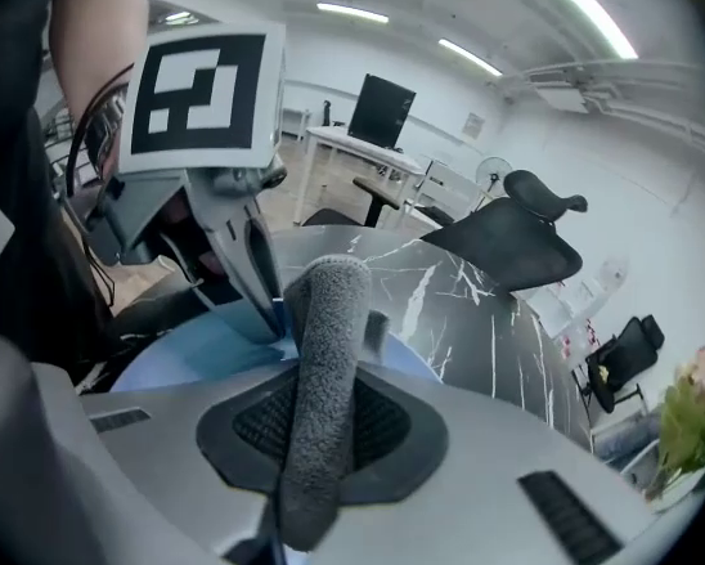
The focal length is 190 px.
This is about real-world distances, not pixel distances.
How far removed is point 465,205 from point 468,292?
46.58 inches

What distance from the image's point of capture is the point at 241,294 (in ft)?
0.31

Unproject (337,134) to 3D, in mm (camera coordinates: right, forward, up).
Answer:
(-87, 1167, 1065)

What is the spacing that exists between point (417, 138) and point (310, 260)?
500.6 cm

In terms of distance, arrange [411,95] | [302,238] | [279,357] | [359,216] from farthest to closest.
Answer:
[359,216] > [411,95] > [302,238] > [279,357]

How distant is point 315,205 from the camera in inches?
77.54

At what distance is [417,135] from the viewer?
12.036 feet

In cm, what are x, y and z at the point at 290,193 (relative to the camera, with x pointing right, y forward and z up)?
(-69.2, 196.1, 99.6)

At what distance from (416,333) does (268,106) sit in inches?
9.45

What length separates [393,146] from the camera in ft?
4.32

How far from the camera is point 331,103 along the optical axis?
344.1 centimetres

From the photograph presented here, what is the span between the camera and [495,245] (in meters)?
0.59

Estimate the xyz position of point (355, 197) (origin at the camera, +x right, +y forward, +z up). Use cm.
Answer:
(5.7, 246.4, 114.3)

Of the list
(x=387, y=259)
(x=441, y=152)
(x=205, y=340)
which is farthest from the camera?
(x=441, y=152)

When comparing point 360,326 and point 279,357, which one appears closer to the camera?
point 360,326

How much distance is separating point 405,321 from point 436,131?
16.888 feet

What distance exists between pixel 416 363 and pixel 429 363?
59 mm

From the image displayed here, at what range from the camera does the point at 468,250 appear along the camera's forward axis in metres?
0.66

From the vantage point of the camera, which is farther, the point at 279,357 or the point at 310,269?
the point at 279,357

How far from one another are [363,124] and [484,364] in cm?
162.1

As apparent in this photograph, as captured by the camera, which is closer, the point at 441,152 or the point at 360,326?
the point at 360,326

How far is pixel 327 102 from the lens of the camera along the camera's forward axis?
132.23 inches

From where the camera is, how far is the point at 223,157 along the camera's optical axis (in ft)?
0.17
